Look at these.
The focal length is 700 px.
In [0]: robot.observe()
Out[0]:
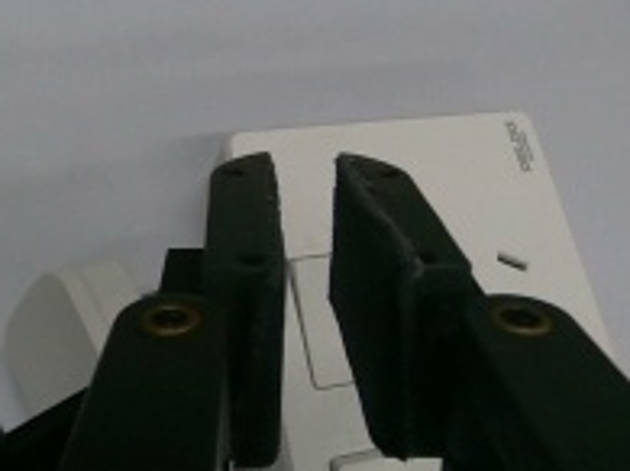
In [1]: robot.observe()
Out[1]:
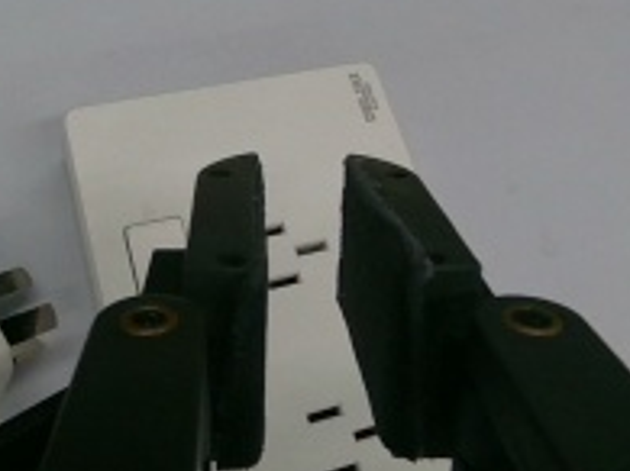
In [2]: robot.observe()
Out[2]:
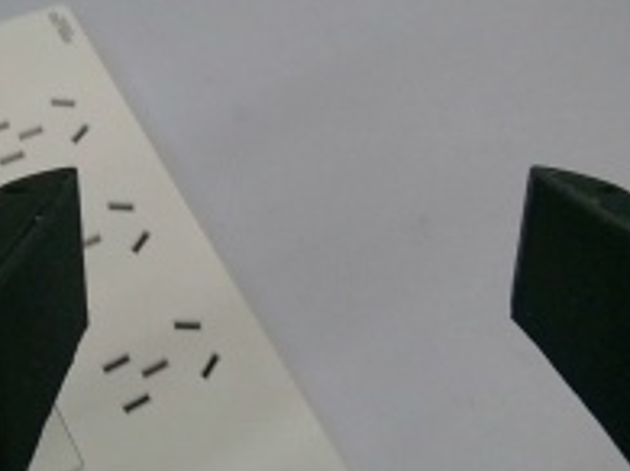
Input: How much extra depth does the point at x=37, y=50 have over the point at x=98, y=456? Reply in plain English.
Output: The gap is 49 mm.
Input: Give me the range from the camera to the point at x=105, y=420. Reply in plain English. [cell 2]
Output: Depth: 186 mm.
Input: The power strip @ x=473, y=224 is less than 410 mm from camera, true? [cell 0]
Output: Yes
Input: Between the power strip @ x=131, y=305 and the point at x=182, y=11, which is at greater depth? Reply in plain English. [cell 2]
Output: The point at x=182, y=11 is further away.
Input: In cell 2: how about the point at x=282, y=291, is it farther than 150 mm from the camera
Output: Yes
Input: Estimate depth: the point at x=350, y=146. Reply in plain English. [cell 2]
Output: Its depth is about 268 mm.
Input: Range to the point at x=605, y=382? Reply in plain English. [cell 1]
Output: Roughly 70 mm.
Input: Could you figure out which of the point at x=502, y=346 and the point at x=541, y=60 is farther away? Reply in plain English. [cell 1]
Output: That would be the point at x=541, y=60.
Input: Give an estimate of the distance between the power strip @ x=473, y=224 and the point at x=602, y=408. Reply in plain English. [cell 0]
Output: Straight line: 112 mm.
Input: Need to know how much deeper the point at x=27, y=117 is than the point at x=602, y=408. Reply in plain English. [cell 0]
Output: The point at x=27, y=117 sits 112 mm further back.
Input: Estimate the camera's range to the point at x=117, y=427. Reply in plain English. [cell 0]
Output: It's 61 mm away.
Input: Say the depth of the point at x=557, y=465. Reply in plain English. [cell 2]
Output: The camera is 235 mm from the point at x=557, y=465.
